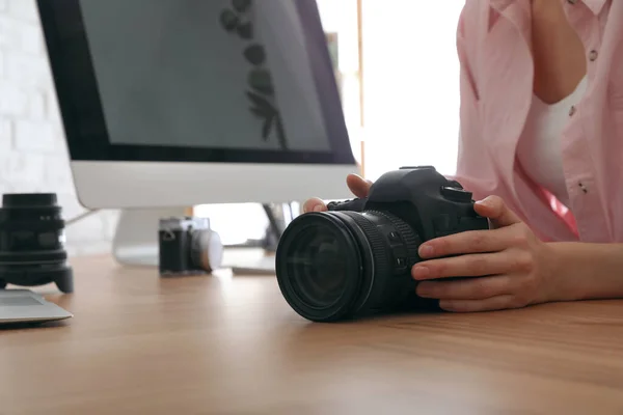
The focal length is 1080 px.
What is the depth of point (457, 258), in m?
0.864
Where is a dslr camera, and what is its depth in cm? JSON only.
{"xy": [371, 245], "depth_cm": 82.1}
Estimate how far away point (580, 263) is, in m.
0.955
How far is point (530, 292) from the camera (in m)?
0.896
